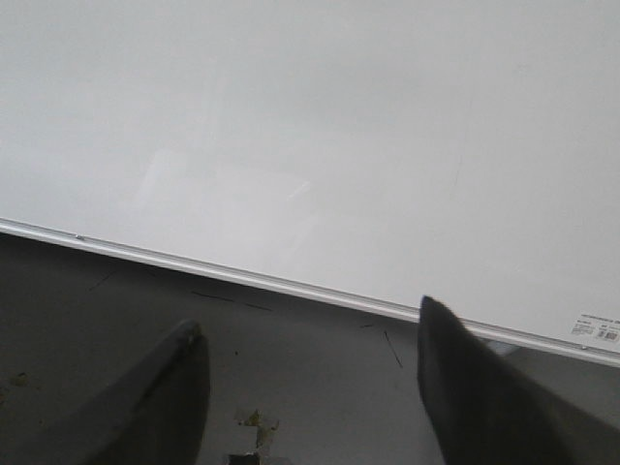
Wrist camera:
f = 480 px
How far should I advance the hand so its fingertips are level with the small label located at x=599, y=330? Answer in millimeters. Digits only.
290
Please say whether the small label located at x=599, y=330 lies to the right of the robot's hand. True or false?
True
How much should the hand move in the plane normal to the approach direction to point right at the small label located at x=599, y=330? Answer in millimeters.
right by 268 and down by 183
